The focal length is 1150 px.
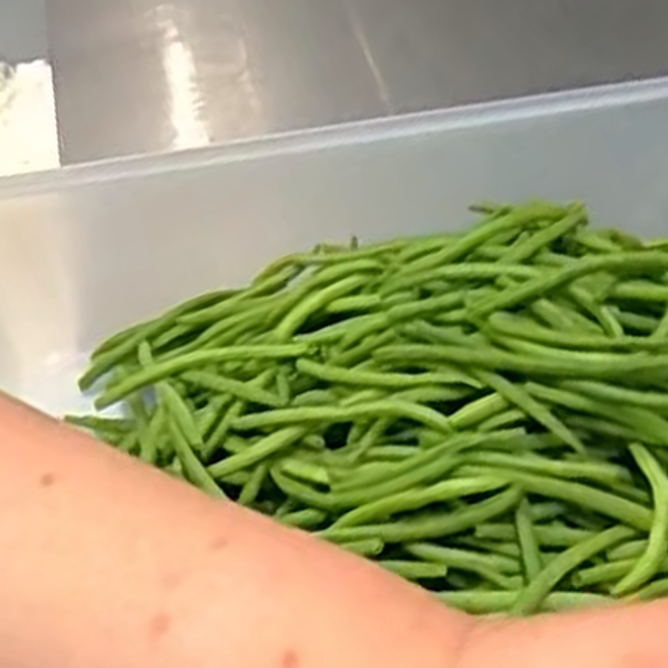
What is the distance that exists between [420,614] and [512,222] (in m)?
0.207

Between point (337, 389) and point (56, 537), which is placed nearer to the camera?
point (56, 537)

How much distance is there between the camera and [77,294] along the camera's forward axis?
527 mm

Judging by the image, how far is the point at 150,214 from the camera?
50.7 centimetres

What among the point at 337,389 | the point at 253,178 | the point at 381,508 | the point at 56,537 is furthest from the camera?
the point at 253,178

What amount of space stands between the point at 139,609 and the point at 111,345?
264mm

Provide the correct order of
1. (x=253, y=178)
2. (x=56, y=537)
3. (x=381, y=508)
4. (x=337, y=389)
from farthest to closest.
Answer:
1. (x=253, y=178)
2. (x=337, y=389)
3. (x=381, y=508)
4. (x=56, y=537)

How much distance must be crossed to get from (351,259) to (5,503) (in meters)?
0.236

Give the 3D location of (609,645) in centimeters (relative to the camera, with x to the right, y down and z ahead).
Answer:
(6.0, 6.8, 26.0)

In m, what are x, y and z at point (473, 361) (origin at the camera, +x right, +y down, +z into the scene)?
(0.050, 0.009, 0.415)

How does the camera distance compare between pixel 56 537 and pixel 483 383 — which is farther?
pixel 483 383

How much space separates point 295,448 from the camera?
0.438 m

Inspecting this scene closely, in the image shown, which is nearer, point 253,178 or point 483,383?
point 483,383

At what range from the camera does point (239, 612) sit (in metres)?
0.287

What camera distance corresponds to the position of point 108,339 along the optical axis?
21.39 inches

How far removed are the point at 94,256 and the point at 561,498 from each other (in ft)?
0.777

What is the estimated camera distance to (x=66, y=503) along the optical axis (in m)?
0.305

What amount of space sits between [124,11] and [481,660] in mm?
611

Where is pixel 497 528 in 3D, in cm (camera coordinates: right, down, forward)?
(5.5, 6.5, 39.6)

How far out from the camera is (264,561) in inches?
11.79

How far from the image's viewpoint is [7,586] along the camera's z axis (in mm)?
290

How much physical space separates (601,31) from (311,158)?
0.308 m

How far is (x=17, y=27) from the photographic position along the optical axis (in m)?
1.015
